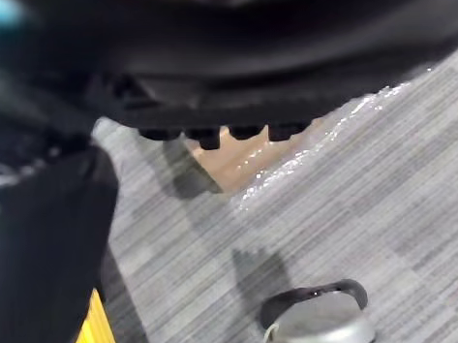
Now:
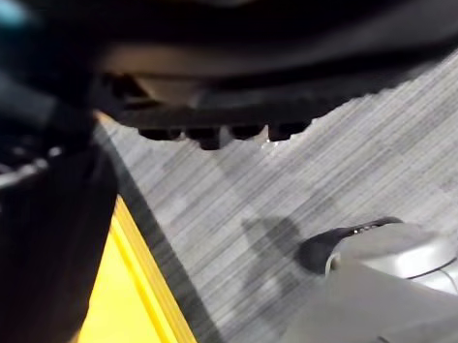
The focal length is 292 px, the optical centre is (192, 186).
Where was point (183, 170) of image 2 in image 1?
[152, 218]
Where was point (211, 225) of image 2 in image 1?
[175, 277]
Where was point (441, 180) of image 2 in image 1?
[395, 245]
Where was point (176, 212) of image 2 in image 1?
[140, 263]
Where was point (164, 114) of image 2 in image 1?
on the gripper
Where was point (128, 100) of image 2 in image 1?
on the gripper
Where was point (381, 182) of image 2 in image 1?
[340, 243]
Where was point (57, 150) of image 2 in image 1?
on the gripper
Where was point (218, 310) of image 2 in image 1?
out of view
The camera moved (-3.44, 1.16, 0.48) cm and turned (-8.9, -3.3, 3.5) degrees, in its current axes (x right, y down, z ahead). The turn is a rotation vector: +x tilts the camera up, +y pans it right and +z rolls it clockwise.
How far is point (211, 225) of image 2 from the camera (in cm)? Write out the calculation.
Same point in image 1: (175, 277)
Lens distortion: small
With the camera's turn undone = (175, 277) rotated by (8.9, 3.3, -3.5) degrees = (196, 229)
Shift in x = 196 - 211 = -15 px
Pixels from centre = 196 - 192 = 4 px
Depth = (focal length · move right - pixels from centre · move ahead) / shift = (292 · (-3.44) - 4 · 0.48) / (-15) = (-1004.48 - 1.92) / (-15) = -1006.4 / (-15) = 67.1 cm
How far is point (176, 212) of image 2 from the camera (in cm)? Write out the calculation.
Same point in image 1: (140, 263)
Lens distortion: small
With the camera's turn undone = (140, 263) rotated by (8.9, 3.3, -3.5) degrees = (162, 218)
Shift in x = 162 - 176 = -14 px
Pixels from centre = 162 - 192 = -30 px
Depth = (focal length · move right - pixels from centre · move ahead) / shift = (292 · (-3.44) - (-30) · 0.48) / (-14) = (-1004.48 - (-14.4)) / (-14) = -990.08 / (-14) = 70.7 cm
